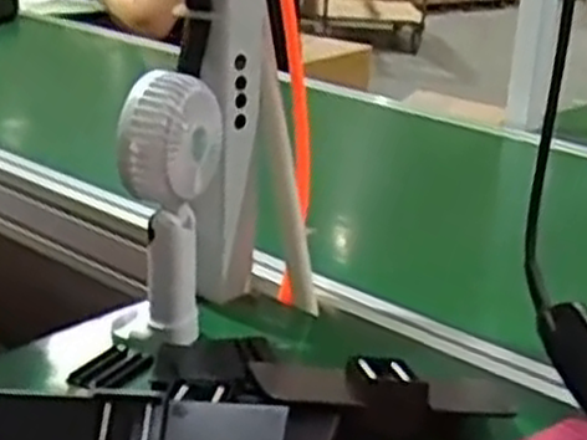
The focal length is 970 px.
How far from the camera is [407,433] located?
0.571 m

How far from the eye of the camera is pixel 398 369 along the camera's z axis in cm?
61.0

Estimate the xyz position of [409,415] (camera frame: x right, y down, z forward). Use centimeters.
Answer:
(6.9, 11.6, 56.8)

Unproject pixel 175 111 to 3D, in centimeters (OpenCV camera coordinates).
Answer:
(-7.6, -7.0, 63.8)

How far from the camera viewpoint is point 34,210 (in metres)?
1.064

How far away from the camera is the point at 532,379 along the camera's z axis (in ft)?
2.233

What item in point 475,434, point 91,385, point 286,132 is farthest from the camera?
point 286,132

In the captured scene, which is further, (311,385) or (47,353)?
(47,353)

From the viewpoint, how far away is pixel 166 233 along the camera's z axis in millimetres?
679

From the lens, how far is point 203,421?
51.8 cm

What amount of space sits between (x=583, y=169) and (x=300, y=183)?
1.986 ft

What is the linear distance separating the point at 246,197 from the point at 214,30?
139 mm

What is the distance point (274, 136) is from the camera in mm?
760

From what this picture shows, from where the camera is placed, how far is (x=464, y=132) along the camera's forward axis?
144.2 centimetres

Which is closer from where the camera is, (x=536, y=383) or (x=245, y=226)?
(x=536, y=383)

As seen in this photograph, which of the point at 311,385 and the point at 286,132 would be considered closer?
the point at 311,385

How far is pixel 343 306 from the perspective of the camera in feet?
2.609

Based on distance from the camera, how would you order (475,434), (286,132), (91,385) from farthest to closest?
(286,132) > (91,385) > (475,434)

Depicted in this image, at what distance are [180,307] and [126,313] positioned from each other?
0.051 metres

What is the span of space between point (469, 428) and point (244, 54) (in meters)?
0.318

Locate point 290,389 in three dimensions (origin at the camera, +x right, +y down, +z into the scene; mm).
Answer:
(-2, 107, 607)

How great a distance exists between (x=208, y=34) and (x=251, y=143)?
0.093 meters

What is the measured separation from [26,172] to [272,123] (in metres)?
0.414
